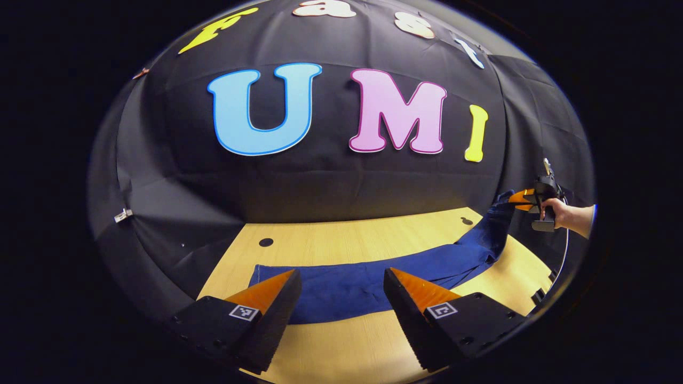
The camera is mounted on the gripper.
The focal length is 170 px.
the spot at pixel column 240, row 108 depth (from camera) ... 35 cm.
more distant: the spot at pixel column 468, row 100 or the spot at pixel column 342, row 287 ... The spot at pixel column 468, row 100.
3D distance between the spot at pixel column 275, row 76 and the spot at pixel column 318, row 318 ... 68 cm.
the spot at pixel column 468, row 100 distance from the spot at pixel column 278, row 269 ... 94 cm.
3D distance between the spot at pixel column 240, row 108 and the spot at pixel column 434, row 207 ... 80 cm.
which nearer the spot at pixel column 318, row 318 or the spot at pixel column 275, row 76 ... The spot at pixel column 318, row 318.
